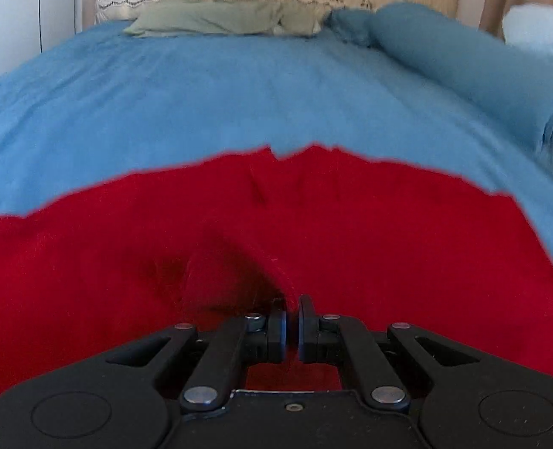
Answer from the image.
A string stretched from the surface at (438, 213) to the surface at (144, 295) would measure 24 centimeters.
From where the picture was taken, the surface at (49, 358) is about 12 centimeters away.
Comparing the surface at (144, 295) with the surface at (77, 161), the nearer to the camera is the surface at (144, 295).
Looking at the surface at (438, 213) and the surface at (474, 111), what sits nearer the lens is the surface at (438, 213).
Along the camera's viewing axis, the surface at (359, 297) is 18 centimeters out.
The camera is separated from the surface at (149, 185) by 24 centimeters.
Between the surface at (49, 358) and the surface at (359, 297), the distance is 18 centimeters.
